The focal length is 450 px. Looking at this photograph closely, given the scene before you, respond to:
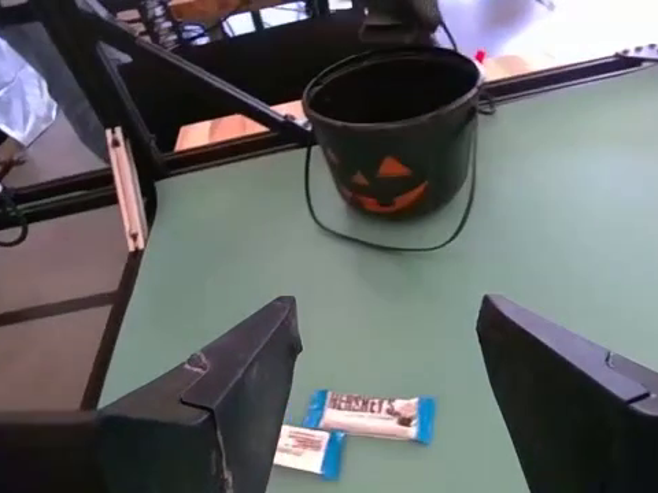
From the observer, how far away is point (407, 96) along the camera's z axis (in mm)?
519

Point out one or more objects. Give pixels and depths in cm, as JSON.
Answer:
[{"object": "black bucket", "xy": [392, 130], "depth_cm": 37.9}]

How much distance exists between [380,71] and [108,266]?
0.409 meters

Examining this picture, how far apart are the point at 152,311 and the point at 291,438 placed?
0.214m

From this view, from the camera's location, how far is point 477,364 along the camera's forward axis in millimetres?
351

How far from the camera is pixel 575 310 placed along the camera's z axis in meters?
0.366

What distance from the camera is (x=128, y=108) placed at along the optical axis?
0.550 m

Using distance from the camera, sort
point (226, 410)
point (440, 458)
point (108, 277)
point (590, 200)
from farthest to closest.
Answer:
point (108, 277), point (590, 200), point (440, 458), point (226, 410)

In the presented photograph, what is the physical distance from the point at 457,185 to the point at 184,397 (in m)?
0.433

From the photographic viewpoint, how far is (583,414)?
0.219ft

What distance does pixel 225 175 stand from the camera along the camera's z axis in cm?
62.0

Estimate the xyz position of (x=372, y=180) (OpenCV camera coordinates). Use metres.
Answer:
(0.041, -0.063, 0.425)

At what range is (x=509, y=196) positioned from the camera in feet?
1.572

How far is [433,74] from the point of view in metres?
0.487

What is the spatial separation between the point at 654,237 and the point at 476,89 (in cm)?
21.9

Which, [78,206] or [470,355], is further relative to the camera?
[78,206]

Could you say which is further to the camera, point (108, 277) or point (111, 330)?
point (108, 277)

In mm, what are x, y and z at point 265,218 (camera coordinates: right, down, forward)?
(-75, -33, 539)
